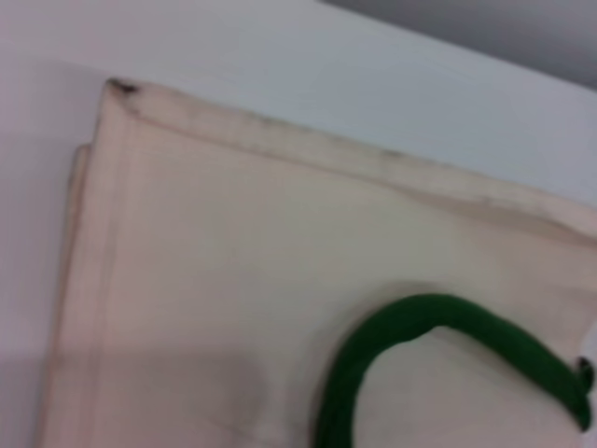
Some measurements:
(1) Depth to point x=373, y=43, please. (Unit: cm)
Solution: It's roughly 34.5 cm from the lens.
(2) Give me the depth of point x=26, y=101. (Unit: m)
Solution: Its depth is about 0.254 m.
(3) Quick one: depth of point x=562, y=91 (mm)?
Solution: 416 mm from the camera.
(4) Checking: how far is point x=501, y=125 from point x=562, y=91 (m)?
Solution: Just about 0.072 m.
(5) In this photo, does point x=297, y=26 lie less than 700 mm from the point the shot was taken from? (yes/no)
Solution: yes
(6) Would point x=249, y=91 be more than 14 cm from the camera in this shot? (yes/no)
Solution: yes
